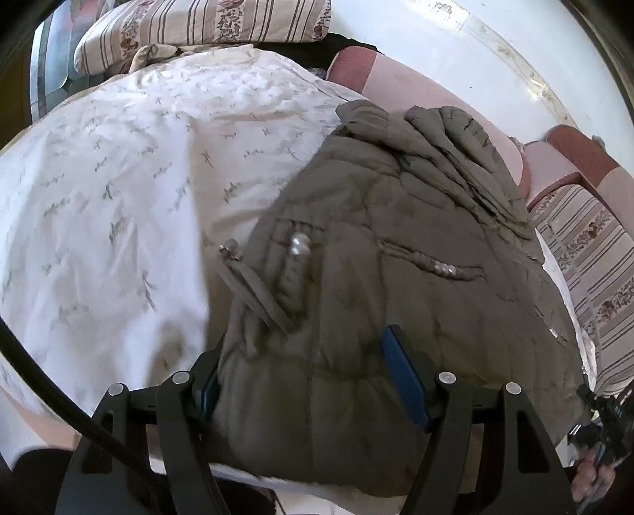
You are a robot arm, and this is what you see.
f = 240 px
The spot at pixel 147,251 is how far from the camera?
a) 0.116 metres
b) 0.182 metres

a

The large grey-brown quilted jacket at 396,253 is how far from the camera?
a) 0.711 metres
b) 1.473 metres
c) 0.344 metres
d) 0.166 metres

d

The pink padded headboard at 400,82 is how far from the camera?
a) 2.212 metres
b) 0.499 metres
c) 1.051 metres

b

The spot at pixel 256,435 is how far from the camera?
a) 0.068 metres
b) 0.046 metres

a

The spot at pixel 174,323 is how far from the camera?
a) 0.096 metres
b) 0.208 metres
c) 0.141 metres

a

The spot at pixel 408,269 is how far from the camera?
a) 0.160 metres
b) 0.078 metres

a

